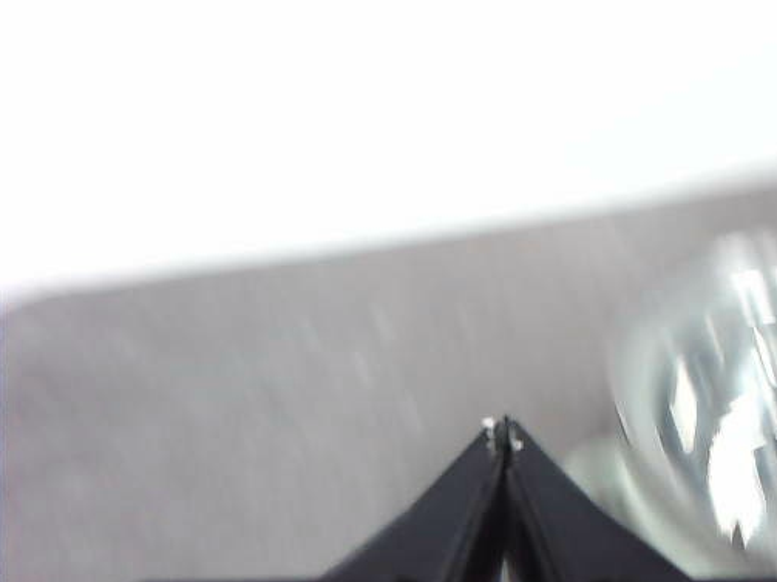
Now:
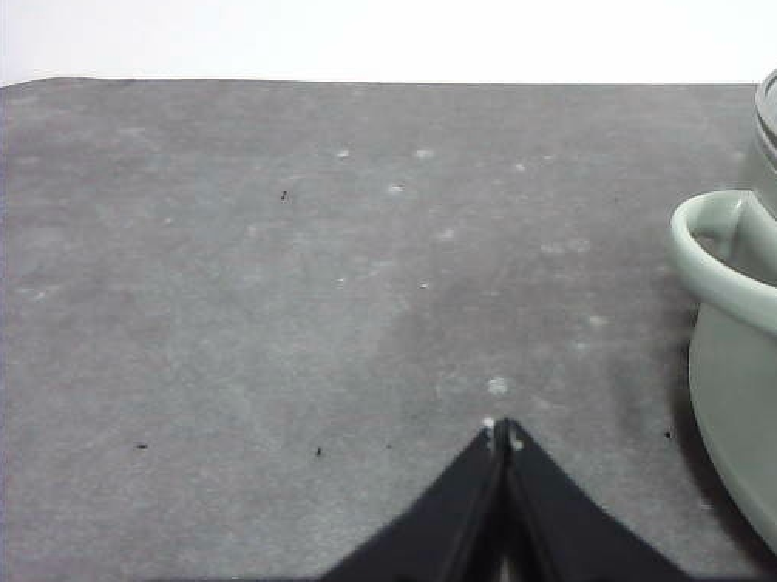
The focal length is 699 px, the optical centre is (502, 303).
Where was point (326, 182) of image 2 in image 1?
[298, 369]
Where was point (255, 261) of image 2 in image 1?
[251, 469]
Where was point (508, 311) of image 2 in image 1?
hidden
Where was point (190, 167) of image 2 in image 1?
[178, 372]
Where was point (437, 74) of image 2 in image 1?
[380, 226]
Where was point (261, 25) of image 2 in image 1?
[217, 212]
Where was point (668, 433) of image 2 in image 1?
hidden
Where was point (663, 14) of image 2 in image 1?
[566, 145]
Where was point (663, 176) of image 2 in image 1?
[584, 311]
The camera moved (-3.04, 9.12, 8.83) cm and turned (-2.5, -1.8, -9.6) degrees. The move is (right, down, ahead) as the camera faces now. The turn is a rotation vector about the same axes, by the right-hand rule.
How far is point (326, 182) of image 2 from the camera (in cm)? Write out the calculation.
In image 1: (298, 369)
Lens distortion: small
With the camera's turn undone = (298, 369) rotated by (2.5, 1.8, 9.6) degrees = (316, 305)
Shift in y = 305 - 182 = 123 px
Pixels from centre = 305 - 303 = 2 px
Depth = (focal length * move down - pixels from centre * move ahead) / shift = (699 * 9.12 - 2 * 8.83) / 123 = (6374.88 - 17.66) / 123 = 6357.22 / 123 = 51.7 cm
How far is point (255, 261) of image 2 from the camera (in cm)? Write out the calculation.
In image 1: (251, 469)
Lens distortion: small
With the camera's turn undone = (251, 469) rotated by (2.5, 1.8, 9.6) degrees = (256, 394)
Shift in y = 394 - 261 = 133 px
Pixels from centre = 394 - 303 = 91 px
Depth = (focal length * move down - pixels from centre * move ahead) / shift = (699 * 9.12 - 91 * 8.83) / 133 = (6374.88 - 803.53) / 133 = 5571.35 / 133 = 41.9 cm
